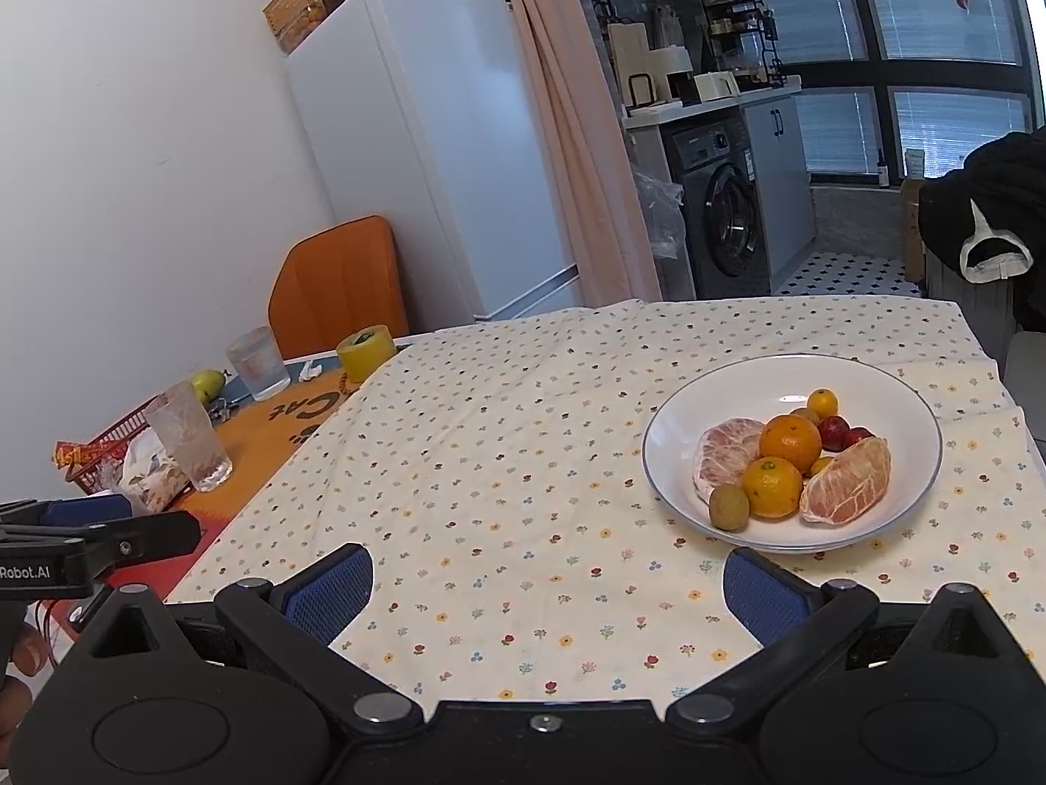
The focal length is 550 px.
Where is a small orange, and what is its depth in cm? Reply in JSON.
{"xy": [772, 485], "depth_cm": 30.7}
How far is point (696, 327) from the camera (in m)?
0.583
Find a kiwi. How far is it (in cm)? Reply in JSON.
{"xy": [727, 502], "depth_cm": 30.8}
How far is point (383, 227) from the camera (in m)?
1.226
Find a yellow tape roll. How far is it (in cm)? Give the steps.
Pixel: (364, 352)
Endpoints: (342, 366), (393, 340)
Size in the image = sqrt((393 - 342)^2 + (366 - 340)^2) = 57 px
Actual size: about 7.9 cm
Distance from the camera = focal length * actual size / size in the image = 550 * 7.9 / 57 = 76.2 cm
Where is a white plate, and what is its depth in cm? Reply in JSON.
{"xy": [760, 388], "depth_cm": 40.9}
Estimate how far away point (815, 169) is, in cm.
240.8
